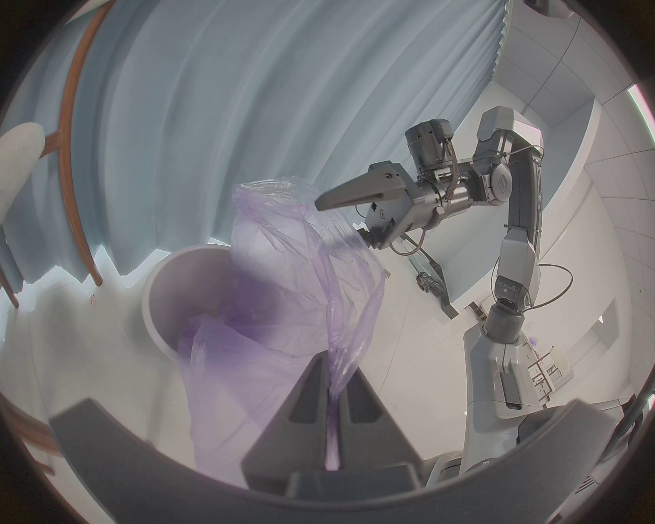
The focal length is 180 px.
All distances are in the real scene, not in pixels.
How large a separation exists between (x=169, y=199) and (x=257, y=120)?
0.987 ft

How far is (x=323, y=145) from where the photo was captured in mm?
550

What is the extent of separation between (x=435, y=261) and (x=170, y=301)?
8.799 ft

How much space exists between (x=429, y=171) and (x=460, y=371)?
122.4cm

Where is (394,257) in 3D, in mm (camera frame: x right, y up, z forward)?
(625, 48, 1597)

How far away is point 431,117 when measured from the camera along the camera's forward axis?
0.907m

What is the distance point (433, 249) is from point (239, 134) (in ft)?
8.358

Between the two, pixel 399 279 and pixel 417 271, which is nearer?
pixel 399 279

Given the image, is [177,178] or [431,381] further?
[431,381]

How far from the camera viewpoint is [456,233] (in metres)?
2.040

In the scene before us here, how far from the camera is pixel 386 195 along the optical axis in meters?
0.148

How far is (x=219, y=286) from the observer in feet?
1.177

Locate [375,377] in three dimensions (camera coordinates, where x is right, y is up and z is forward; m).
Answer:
(0.172, -0.409, 0.551)

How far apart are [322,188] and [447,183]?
0.679 meters

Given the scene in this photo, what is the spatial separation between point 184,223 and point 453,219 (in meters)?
2.670

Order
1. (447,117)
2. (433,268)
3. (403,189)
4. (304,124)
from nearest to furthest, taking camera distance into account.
1. (403,189)
2. (304,124)
3. (447,117)
4. (433,268)

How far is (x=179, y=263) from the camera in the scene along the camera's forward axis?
250 millimetres

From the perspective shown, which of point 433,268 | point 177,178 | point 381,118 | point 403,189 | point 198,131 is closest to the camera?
point 403,189

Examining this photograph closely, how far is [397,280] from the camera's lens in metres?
1.250

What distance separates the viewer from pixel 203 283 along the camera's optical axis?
1.087 feet

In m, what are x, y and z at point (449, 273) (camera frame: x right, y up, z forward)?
(1.422, -0.123, 1.807)

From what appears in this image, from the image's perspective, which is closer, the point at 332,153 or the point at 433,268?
the point at 332,153

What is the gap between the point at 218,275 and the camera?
0.336m
